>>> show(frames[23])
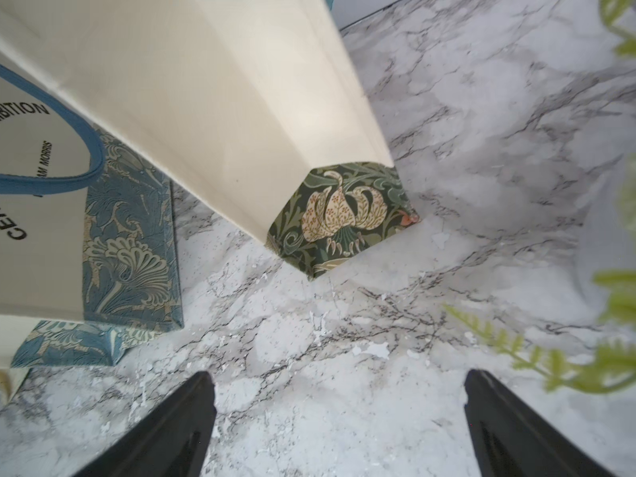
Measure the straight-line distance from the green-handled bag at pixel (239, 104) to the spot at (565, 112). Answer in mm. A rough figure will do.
about 276 mm

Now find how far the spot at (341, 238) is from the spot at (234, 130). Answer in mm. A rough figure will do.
about 138 mm

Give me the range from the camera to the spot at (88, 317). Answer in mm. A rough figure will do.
about 254 mm

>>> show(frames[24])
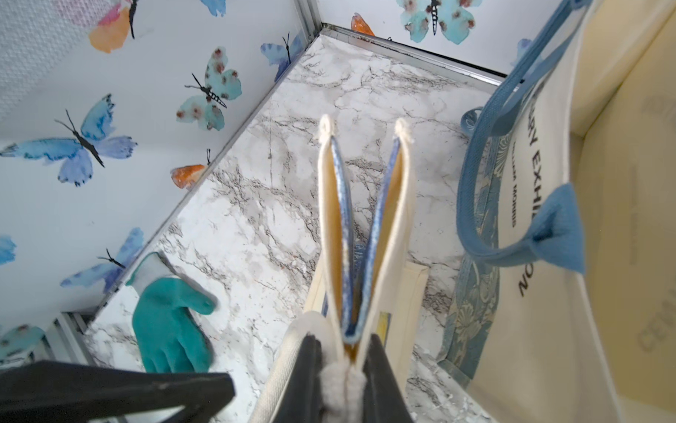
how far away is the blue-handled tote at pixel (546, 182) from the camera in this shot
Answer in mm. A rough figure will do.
about 142 mm

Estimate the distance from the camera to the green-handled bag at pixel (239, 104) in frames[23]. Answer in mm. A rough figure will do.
about 141 mm

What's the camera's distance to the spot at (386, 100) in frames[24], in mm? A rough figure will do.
about 440 mm

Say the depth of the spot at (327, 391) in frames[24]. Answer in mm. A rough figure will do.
about 68 mm

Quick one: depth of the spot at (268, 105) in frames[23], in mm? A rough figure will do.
about 153 mm

